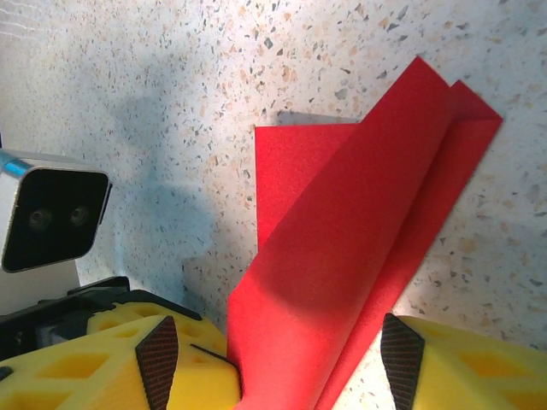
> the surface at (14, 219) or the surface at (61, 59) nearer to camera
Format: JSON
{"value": "surface at (14, 219)"}
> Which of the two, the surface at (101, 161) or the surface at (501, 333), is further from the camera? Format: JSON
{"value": "surface at (101, 161)"}
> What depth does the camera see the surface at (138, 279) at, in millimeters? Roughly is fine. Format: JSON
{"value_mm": 233}
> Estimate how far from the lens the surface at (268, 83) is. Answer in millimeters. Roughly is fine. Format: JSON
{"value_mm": 130}
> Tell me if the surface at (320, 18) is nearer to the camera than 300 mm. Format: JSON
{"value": true}
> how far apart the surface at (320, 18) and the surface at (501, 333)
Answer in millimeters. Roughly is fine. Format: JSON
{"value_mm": 108}
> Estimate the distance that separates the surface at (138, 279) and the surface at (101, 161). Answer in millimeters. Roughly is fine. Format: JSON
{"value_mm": 97}
